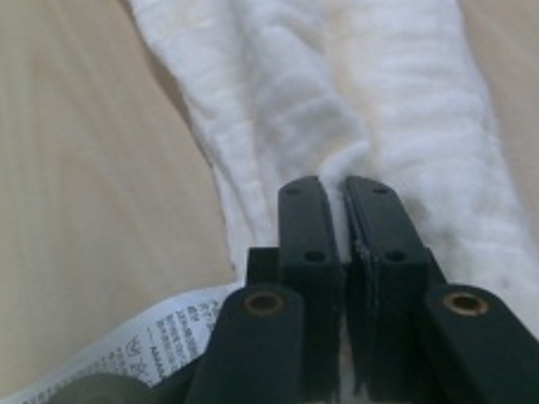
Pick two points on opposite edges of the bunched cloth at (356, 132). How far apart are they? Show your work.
Real size ≈ 6.5 cm
Edges: (217, 186), (485, 84)
Size in the image = √((485 - 217)² + (186 - 84)²) = 287 px
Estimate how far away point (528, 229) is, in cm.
10.0
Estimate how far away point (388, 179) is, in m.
0.10
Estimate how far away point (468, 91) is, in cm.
11.2
